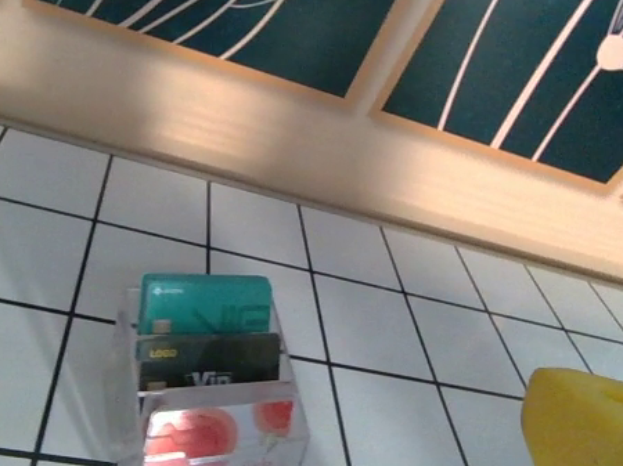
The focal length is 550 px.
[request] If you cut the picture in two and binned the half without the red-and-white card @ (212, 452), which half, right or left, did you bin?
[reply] Right.
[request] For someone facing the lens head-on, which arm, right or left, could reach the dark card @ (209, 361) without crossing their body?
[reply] Right.
